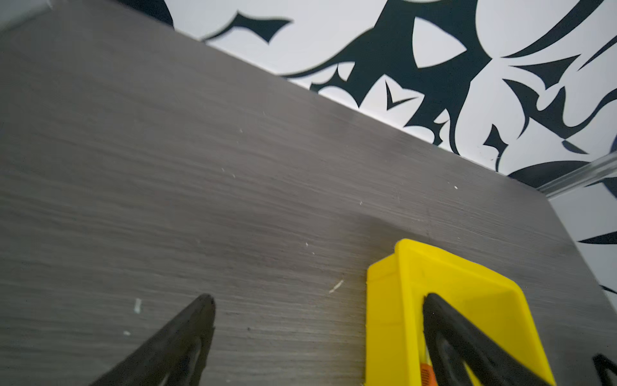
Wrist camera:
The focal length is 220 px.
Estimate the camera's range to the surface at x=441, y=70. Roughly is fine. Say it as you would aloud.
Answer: Forty-three centimetres
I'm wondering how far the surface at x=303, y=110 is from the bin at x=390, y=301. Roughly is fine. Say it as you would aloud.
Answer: Thirty-one centimetres
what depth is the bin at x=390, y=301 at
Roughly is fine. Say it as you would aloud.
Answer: Twenty-one centimetres
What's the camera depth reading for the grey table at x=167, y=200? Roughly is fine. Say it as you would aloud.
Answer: Twenty-three centimetres
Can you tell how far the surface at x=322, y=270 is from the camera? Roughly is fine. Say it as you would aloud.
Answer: Twenty-six centimetres
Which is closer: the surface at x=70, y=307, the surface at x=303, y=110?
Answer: The surface at x=70, y=307
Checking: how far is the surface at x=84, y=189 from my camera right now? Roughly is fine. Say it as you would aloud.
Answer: Twenty centimetres
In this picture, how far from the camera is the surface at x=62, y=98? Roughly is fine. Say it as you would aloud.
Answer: Twenty-four centimetres
